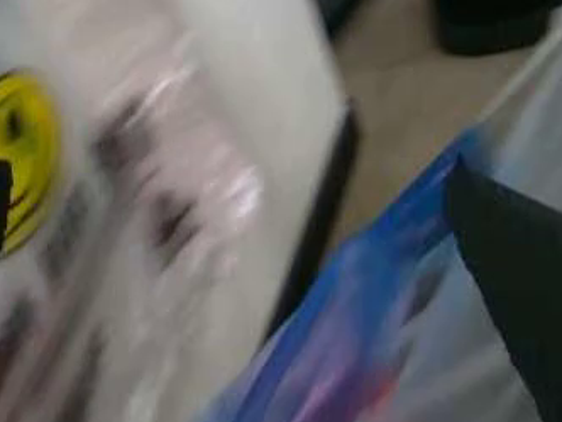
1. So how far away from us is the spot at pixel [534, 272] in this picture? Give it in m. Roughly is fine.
Looks like 0.11 m.
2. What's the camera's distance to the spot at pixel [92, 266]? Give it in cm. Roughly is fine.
The camera is 36 cm from the spot at pixel [92, 266].
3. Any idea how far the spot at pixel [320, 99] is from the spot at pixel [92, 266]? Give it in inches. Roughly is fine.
Close to 18 in.
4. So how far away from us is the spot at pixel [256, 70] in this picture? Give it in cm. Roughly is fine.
The depth is 63 cm.
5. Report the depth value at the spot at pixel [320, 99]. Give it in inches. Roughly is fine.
30 in.
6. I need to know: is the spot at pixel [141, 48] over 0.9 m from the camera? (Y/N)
N
